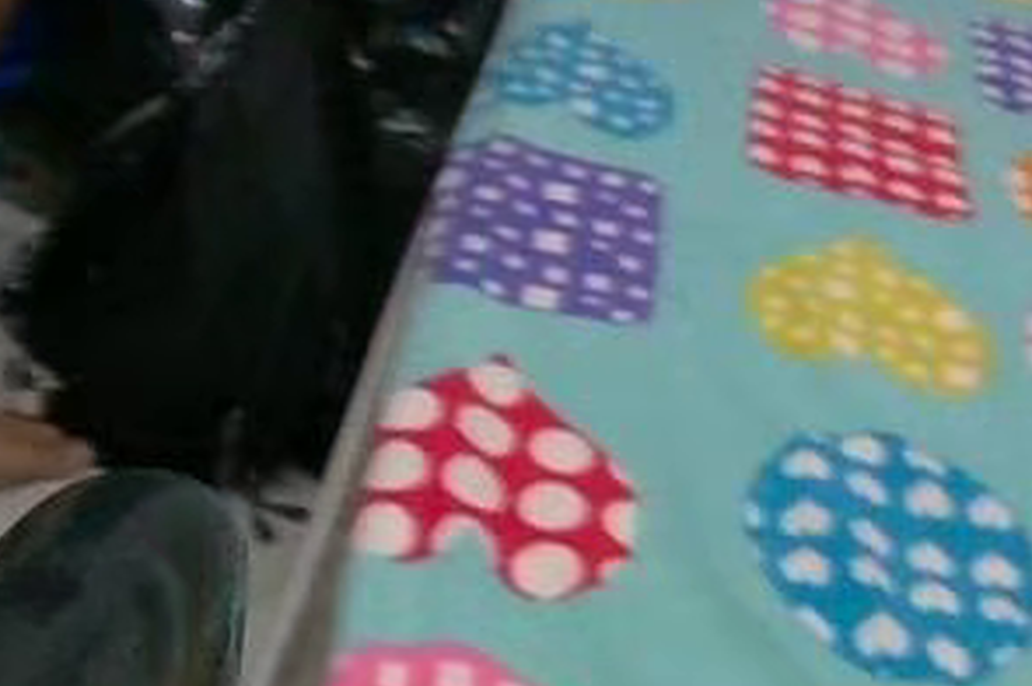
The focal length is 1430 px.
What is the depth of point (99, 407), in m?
1.031
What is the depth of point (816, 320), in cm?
68.9
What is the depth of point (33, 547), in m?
0.083
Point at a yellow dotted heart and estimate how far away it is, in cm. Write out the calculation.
Pixel: (844, 302)
Edges: (757, 279), (987, 339)
Size in the image = √((987 - 757)² + (339 - 279)²) = 238 px
True size ≈ 11.9 cm
Depth = focal length · true size / size in the image = 1430 · 11.9 / 238 = 71.5 cm
